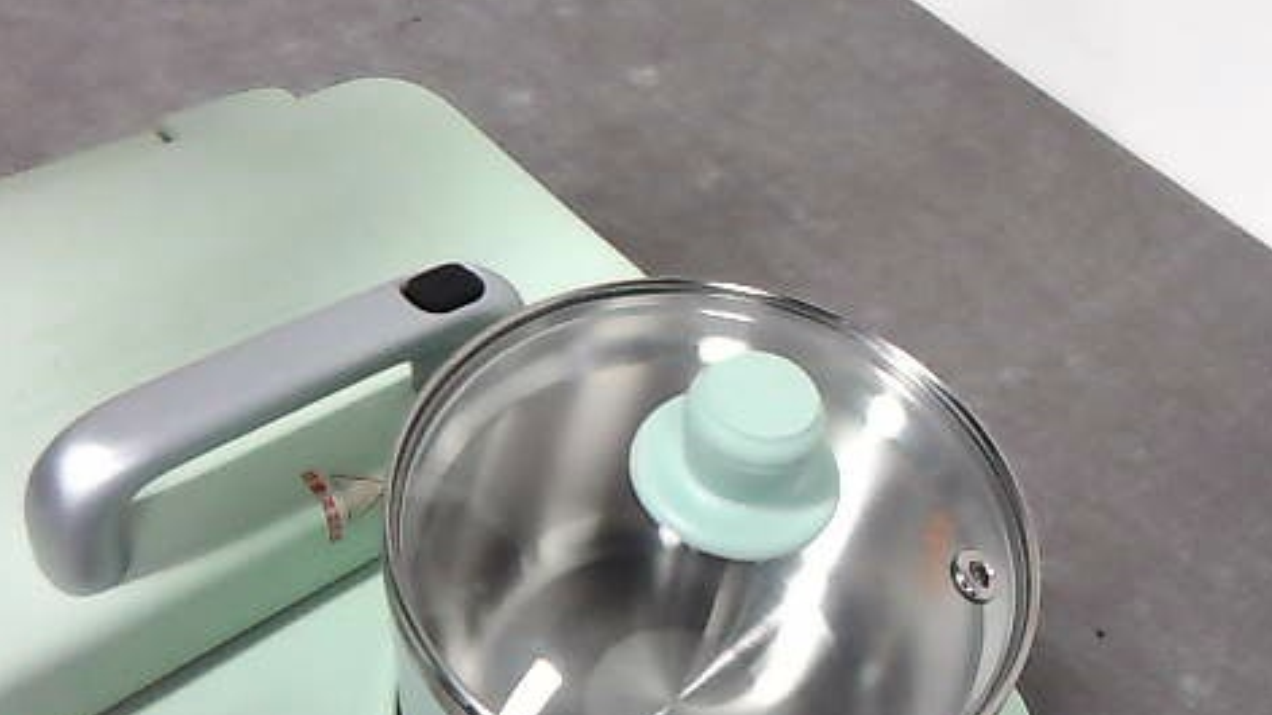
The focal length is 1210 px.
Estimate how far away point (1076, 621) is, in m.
0.486
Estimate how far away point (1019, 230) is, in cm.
63.6
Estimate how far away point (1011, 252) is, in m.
0.623
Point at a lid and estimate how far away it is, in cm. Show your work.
Pixel: (708, 546)
Edge pixels: (392, 485), (1030, 629)
Apparent size = √((1030 - 392)² + (629 - 485)²) = 654 px
Actual size ≈ 15.4 cm
Depth = focal length · actual size / apparent size = 1210 · 15.4 / 654 = 28.5 cm
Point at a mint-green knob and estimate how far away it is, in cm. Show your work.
Pixel: (733, 470)
Edge pixels: (703, 372), (766, 558)
Apparent size = √((766 - 703)² + (558 - 372)²) = 196 px
Actual size ≈ 4.3 cm
Depth = focal length · actual size / apparent size = 1210 · 4.3 / 196 = 26.5 cm
